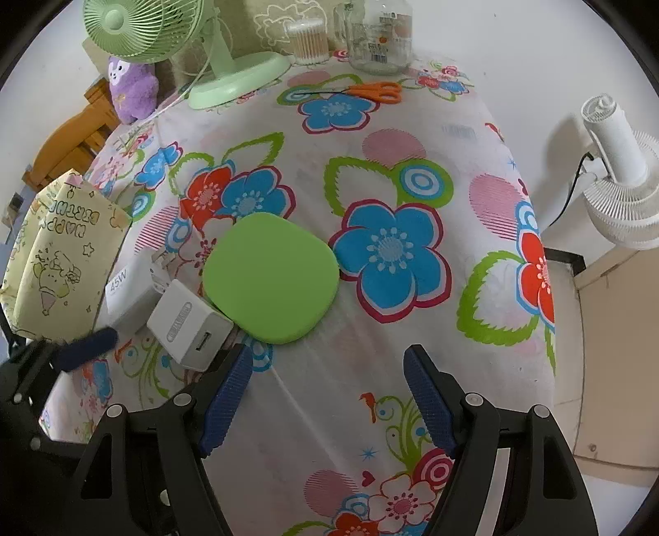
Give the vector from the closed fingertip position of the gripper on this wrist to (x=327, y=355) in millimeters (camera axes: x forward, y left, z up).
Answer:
(8, 1, -4)

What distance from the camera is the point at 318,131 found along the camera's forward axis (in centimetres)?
20.5

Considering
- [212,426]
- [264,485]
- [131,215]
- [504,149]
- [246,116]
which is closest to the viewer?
[212,426]

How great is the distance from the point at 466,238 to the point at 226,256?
162 mm

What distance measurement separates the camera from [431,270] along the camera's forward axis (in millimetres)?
146

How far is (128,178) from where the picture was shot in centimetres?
24.2

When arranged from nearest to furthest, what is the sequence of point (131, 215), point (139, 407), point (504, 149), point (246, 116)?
1. point (139, 407)
2. point (504, 149)
3. point (131, 215)
4. point (246, 116)

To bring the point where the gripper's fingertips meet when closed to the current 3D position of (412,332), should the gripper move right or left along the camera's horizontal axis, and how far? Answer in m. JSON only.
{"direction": "right", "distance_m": 0.046}

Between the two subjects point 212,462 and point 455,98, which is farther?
point 455,98

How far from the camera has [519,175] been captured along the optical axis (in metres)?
0.165

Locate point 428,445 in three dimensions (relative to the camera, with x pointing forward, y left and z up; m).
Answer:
(0.111, -0.056, -0.090)

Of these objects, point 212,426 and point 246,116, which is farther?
point 246,116

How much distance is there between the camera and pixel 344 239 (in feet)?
0.527

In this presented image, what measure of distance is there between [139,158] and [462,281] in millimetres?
410

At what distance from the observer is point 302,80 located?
255mm

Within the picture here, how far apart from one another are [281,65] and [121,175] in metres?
0.285

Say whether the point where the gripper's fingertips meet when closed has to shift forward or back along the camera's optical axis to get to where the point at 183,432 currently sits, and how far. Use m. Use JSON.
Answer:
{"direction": "back", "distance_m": 0.073}

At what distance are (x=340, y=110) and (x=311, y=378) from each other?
0.243 meters

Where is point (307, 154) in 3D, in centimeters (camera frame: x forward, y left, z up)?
(19.4, 1.7, 10.7)

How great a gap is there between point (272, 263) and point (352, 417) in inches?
4.03

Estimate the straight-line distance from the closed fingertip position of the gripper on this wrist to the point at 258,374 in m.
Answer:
0.046

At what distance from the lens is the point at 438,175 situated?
0.171 metres

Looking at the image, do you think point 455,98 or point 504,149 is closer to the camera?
point 504,149

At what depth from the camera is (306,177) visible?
0.605 feet

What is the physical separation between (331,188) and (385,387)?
138 mm

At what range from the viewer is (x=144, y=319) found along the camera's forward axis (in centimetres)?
15.1

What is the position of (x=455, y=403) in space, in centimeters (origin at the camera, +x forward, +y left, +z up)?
(7.1, -4.3, -4.1)
